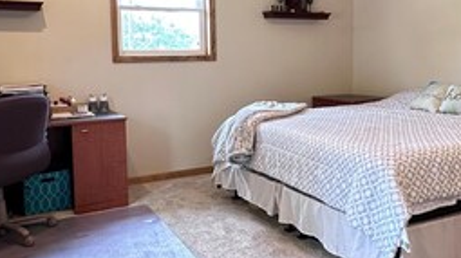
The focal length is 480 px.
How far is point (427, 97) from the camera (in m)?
3.923
